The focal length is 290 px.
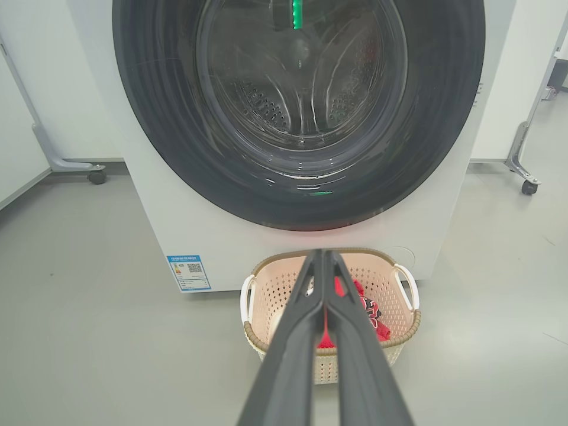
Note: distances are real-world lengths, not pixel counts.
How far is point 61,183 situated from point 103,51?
956 millimetres

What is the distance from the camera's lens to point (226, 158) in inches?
17.19

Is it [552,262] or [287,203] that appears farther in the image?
[552,262]

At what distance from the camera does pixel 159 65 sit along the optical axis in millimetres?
371

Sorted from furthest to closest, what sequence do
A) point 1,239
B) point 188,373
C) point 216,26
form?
point 1,239
point 188,373
point 216,26

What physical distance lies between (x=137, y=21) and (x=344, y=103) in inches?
10.95

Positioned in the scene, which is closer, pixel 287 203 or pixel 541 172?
pixel 287 203

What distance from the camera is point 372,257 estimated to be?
1.729ft

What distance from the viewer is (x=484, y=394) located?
0.422m

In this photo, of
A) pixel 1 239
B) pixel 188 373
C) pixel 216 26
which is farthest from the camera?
pixel 1 239

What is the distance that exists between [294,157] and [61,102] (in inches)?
33.28

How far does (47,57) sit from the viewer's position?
2.737ft

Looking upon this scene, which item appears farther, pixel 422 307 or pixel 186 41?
pixel 422 307

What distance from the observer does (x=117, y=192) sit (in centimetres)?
105.1

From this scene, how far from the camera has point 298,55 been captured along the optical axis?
0.404 m

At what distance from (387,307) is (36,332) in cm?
66.9

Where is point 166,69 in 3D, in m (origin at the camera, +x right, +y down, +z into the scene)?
(-0.146, -0.180, 0.376)

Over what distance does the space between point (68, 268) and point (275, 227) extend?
0.581 meters

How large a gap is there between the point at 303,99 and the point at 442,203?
29.7 cm

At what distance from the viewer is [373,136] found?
42.6cm

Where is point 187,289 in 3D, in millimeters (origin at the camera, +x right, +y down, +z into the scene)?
(-192, 154, 617)

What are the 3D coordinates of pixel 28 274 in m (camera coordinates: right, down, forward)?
(-0.597, 0.145, 0.736)

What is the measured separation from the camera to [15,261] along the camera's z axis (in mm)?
782
